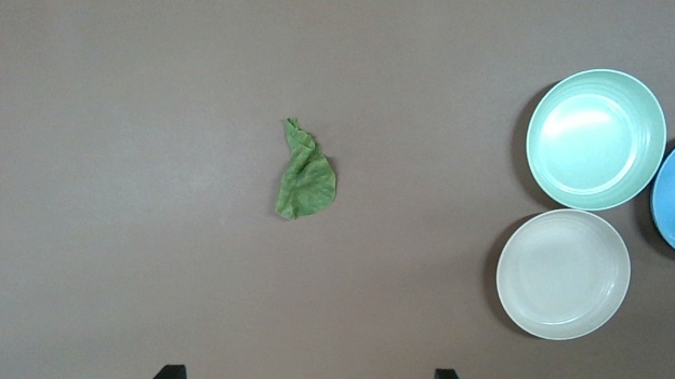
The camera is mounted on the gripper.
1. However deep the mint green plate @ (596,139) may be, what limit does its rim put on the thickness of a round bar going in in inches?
7.2
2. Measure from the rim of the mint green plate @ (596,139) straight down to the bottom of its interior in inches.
0.6
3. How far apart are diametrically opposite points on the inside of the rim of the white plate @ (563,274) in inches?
7.2
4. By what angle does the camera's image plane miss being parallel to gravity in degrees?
89
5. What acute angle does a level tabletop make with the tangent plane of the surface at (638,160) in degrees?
25
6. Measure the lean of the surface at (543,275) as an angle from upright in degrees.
90
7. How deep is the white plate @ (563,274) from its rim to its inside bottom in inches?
0.5
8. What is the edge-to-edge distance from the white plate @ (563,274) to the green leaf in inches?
10.2
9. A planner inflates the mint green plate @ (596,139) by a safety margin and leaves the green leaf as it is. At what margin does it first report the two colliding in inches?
10.9
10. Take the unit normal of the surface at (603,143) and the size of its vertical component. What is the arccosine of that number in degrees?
1
